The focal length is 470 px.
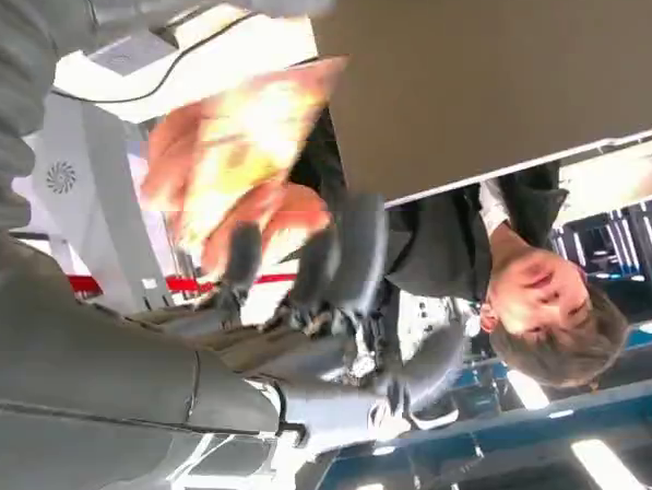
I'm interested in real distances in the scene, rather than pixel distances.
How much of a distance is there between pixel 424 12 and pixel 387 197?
0.385 feet

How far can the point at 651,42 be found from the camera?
0.731 feet

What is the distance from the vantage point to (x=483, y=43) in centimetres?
25.2

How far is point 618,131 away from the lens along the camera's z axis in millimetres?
214

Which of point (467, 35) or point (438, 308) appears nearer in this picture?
point (467, 35)

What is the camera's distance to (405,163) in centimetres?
24.1

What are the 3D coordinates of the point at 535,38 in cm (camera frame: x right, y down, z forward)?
(11.1, -10.9, 24.3)

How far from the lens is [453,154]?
0.769 feet

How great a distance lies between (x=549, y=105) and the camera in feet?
0.748

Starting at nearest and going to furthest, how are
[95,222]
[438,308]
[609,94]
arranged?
[609,94] < [95,222] < [438,308]

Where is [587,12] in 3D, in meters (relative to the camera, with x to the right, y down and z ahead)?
(0.136, -0.121, 0.239)

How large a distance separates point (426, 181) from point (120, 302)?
1276mm

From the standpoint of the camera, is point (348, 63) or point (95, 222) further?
point (95, 222)

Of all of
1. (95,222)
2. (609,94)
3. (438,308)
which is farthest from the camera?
(438,308)

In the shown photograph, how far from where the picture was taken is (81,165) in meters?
1.359

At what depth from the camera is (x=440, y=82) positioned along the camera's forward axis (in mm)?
251

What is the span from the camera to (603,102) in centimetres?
22.1

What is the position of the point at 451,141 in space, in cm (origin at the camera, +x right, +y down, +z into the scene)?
(6.4, -5.2, 23.8)

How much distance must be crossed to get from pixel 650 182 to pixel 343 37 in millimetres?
2789

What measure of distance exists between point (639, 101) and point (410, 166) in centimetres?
11.2

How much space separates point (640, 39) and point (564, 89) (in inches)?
1.75

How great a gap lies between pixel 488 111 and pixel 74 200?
1.374 meters
